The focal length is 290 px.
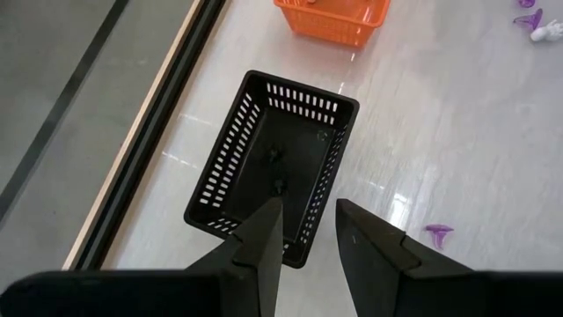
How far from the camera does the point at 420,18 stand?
0.330 m

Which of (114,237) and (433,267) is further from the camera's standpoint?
(114,237)

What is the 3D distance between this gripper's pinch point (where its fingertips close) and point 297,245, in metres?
0.168

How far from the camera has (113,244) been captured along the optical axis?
30.8 cm

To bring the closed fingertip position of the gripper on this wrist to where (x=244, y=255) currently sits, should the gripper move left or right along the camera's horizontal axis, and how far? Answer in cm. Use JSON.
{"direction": "left", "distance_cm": 1.9}

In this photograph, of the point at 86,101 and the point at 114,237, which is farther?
the point at 86,101

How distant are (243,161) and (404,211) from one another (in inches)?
6.79

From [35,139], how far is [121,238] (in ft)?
4.679

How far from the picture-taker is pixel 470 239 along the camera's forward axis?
27.0cm

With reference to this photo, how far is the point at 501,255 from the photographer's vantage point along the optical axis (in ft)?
0.866

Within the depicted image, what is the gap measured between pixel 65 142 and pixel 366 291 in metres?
1.604

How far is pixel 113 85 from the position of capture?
1.343 metres

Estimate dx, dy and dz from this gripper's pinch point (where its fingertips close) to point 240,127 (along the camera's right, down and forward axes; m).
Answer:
(-0.054, -0.053, 0.177)

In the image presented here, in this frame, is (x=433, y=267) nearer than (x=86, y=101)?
Yes

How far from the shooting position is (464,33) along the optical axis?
32.0 cm

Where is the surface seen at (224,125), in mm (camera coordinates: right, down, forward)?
(-55, -34, 265)

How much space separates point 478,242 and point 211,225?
25.2cm

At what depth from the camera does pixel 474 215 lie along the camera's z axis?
10.82 inches

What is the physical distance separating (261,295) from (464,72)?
34.3cm

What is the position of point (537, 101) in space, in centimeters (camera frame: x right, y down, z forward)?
(26.3, -6.2, 29.3)

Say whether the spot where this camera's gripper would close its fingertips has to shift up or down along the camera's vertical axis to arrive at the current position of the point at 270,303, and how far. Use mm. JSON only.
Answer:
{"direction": "down", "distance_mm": 19}

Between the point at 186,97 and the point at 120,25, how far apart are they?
143.2cm

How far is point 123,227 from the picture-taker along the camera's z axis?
312 mm

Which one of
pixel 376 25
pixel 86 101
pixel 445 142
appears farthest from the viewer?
pixel 86 101

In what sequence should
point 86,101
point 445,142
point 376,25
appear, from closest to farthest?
1. point 376,25
2. point 445,142
3. point 86,101

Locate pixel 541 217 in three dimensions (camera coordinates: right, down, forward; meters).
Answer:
(0.244, 0.053, 0.268)

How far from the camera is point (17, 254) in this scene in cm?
119.4
